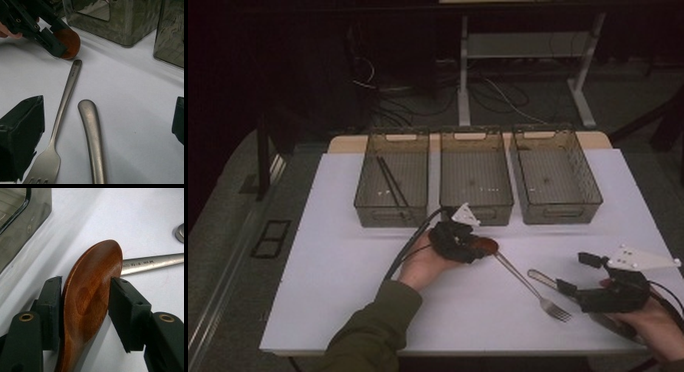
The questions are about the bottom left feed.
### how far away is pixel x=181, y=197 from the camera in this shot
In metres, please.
That's 0.188 metres.

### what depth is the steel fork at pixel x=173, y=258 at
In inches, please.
5.6 inches.

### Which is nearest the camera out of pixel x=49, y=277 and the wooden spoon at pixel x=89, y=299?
The wooden spoon at pixel x=89, y=299 sits closer.

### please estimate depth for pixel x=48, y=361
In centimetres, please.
8.9 centimetres from the camera.

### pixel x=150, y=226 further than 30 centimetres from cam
no

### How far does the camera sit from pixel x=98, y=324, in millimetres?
It's 102 millimetres away.

